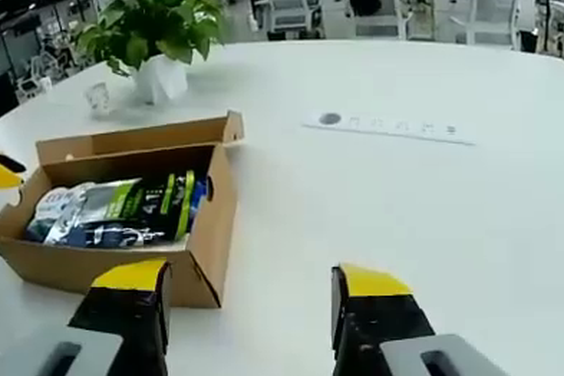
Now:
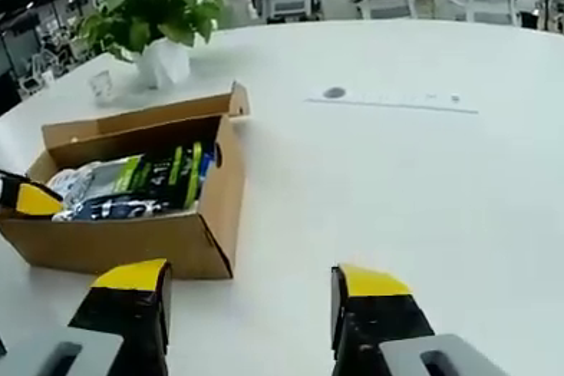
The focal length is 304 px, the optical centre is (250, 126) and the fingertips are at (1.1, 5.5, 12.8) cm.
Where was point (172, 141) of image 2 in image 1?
[165, 166]
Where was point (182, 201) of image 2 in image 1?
[174, 233]
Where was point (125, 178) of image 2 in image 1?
[118, 204]
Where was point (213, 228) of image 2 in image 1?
[202, 264]
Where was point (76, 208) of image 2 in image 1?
[69, 231]
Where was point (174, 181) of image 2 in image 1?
[166, 210]
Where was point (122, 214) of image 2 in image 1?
[114, 242]
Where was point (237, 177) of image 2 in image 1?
[229, 206]
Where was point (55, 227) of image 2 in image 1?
[47, 249]
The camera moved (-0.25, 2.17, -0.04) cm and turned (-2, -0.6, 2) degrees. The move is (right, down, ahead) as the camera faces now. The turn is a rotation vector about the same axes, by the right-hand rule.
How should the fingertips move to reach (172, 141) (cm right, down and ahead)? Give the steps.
Same point in image 1: (165, 166)
Lens distortion: too large to triangulate
Estimated depth ≈ 35.5 cm
Right of the camera ≈ -9.3 cm
Down from the camera ≈ 1.8 cm
From the fingertips = (right, down, depth) - fingertips = (-9.3, 1.8, 35.5) - (1.1, 5.5, 12.8) = (-10.4, -3.7, 22.7) cm
Between the fingers? no
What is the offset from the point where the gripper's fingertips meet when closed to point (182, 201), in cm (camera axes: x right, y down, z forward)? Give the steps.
Same point in image 1: (174, 233)
Lens distortion: too large to triangulate
Estimated depth ≈ 25.7 cm
Right of the camera ≈ -5.9 cm
Down from the camera ≈ 6.6 cm
From the fingertips = (right, down, depth) - fingertips = (-5.9, 6.6, 25.7) - (1.1, 5.5, 12.8) = (-7.0, 1.1, 12.9) cm
Between the fingers? no
